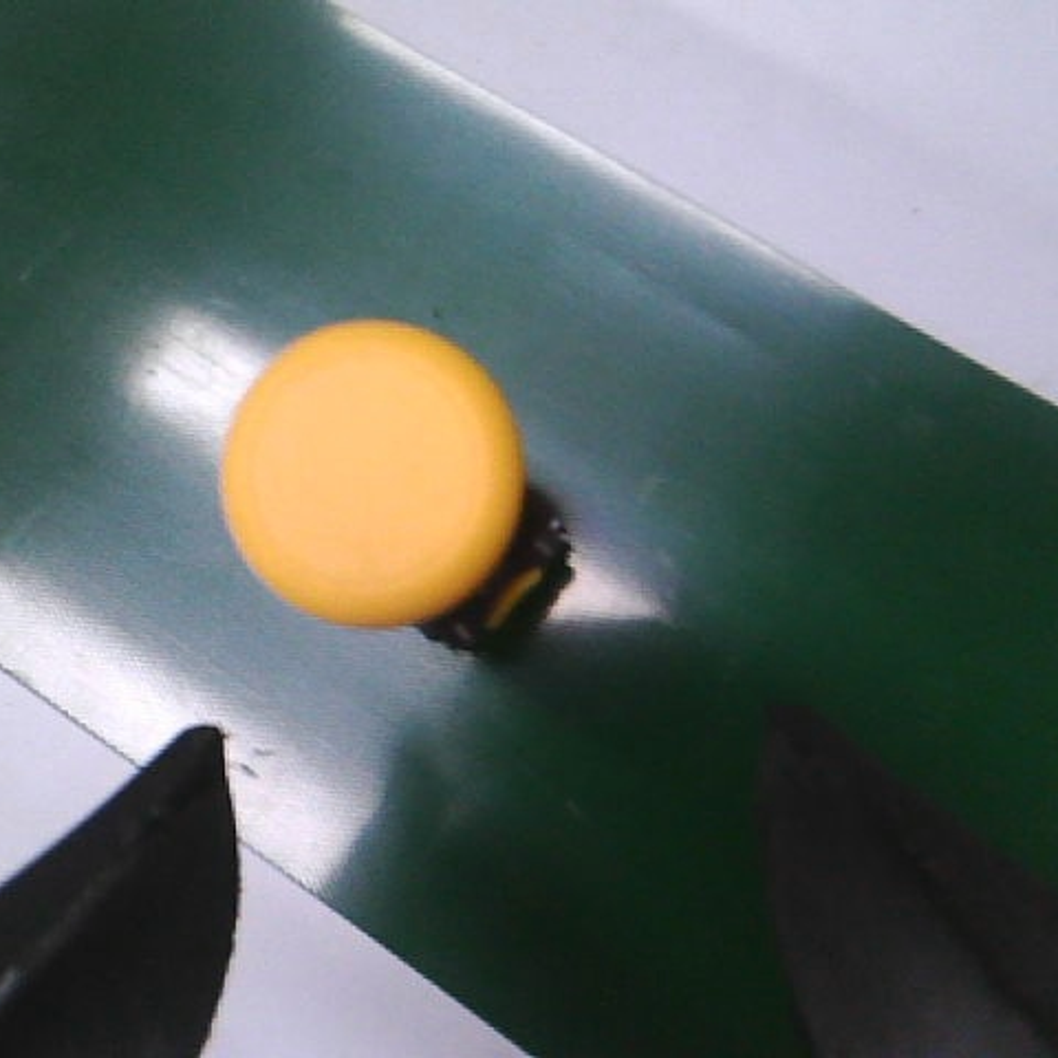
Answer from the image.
Query: Estimate the camera's range to the yellow button. Give it in centimeters. Round it.
Result: 13
Query: What would you say the width of the yellow button is? Give it in centimeters. Round it.
Result: 4
